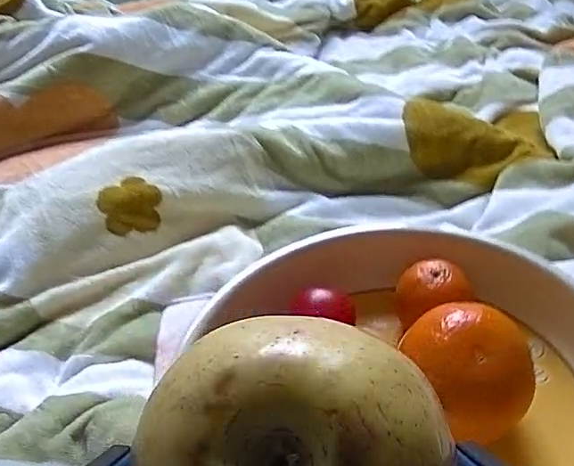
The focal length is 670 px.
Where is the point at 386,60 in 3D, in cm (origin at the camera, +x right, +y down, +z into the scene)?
(13.8, -24.5, 90.9)

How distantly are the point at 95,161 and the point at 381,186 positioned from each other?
11.46 inches

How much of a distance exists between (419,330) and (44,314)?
422 mm

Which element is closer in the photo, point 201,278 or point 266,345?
point 266,345

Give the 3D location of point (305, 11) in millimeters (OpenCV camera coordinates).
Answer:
(27, -337, 969)

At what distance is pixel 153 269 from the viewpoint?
1.974 feet

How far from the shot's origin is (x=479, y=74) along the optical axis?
85.0cm

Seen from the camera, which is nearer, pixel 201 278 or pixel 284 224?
pixel 201 278

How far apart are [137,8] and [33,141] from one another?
299mm

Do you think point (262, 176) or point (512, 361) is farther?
point (262, 176)

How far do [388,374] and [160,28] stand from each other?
0.749m

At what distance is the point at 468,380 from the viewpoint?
22.5 centimetres

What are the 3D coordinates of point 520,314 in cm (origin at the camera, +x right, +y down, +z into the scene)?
(10.6, 3.6, 28.9)

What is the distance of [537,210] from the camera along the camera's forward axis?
0.553 metres

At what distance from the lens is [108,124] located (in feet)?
2.494

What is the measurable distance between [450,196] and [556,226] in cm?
15.3

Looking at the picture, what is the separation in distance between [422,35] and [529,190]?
1.462 ft

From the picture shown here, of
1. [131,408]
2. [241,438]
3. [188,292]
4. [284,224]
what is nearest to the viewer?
[241,438]

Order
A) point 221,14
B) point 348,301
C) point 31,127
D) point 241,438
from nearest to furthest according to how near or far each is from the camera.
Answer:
point 241,438 < point 348,301 < point 31,127 < point 221,14

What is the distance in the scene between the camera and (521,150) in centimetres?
65.9

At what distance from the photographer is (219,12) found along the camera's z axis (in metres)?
0.923

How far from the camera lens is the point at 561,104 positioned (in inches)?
27.65

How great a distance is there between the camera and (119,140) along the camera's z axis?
2.229 ft
